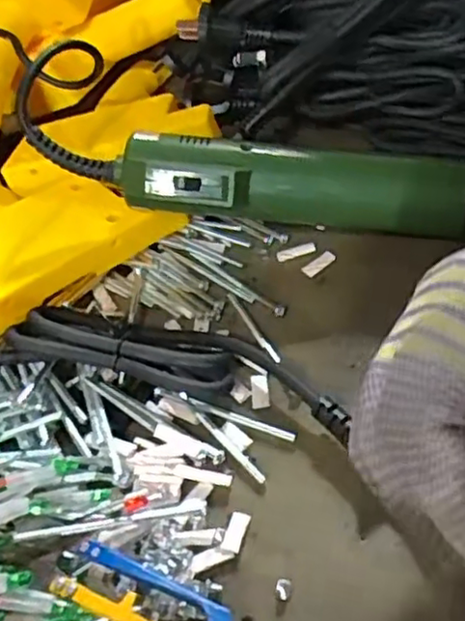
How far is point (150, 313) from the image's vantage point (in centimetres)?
34.9

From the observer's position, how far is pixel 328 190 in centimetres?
32.2

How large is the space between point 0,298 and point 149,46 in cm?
20.4

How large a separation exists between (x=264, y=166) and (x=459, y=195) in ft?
0.33

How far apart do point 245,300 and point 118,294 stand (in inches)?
2.82

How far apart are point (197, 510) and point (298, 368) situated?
0.08 metres

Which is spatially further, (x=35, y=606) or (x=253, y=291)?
(x=253, y=291)

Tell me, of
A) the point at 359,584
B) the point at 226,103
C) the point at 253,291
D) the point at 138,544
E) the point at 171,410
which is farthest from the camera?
the point at 226,103

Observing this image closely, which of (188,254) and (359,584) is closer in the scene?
(359,584)

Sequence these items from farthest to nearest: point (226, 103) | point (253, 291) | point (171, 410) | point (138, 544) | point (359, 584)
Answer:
point (226, 103), point (253, 291), point (171, 410), point (138, 544), point (359, 584)

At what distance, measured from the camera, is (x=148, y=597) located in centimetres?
25.4

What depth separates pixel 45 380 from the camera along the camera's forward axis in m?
0.32

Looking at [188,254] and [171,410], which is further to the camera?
[188,254]

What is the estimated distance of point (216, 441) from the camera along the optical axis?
29.1cm

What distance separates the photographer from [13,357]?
1.040 feet

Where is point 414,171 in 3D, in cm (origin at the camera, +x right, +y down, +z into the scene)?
(9.2, -7.0, 31.8)

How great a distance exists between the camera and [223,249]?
1.199 feet

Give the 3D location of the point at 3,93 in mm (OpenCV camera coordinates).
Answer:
(-137, -131, 397)

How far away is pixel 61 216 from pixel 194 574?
19.0cm

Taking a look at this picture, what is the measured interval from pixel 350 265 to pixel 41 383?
16.4cm

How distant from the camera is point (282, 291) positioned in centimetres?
34.2

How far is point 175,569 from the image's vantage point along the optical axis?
0.857ft

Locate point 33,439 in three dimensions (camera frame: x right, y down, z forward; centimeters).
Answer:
(-8.5, 5.5, 29.9)
